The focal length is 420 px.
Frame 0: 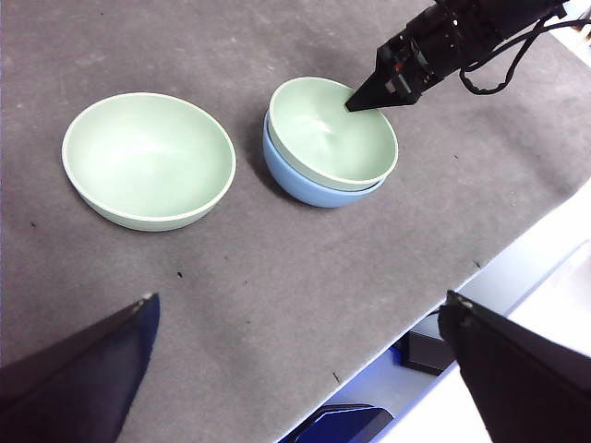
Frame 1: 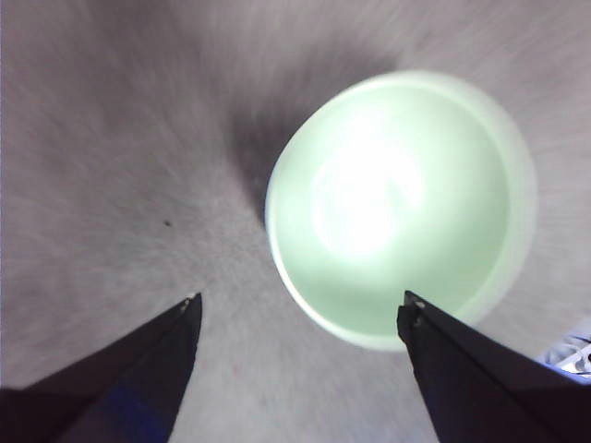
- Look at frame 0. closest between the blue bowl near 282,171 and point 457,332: point 457,332
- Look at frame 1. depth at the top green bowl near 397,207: 29.3 cm
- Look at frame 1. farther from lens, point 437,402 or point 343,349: point 343,349
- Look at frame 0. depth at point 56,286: 32.8 cm
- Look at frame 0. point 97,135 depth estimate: 37.1 cm
